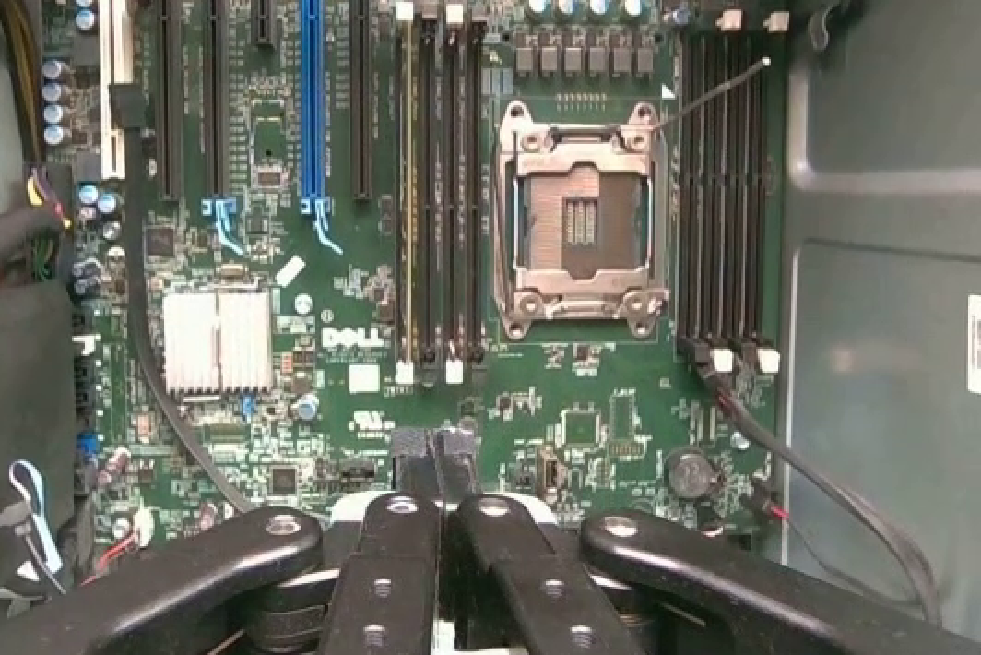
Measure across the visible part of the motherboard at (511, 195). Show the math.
Real size ≈ 30.5 cm
Endpoints: (77, 199), (779, 193)
Apparent size = √((779 − 77)² + (199 − 193)²) = 702 px
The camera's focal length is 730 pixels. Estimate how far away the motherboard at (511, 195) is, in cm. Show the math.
Distance from the camera = focal length × real size ÷ apparent size = 730 × 30.5 ÷ 702 = 31.7 cm
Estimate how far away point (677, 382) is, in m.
0.33
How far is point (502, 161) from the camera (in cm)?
31.5
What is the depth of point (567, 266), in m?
0.32
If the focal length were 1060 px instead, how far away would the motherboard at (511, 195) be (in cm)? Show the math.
Distance from the camera = focal length × real size ÷ apparent size = 1060 × 30.5 ÷ 702 = 46.1 cm
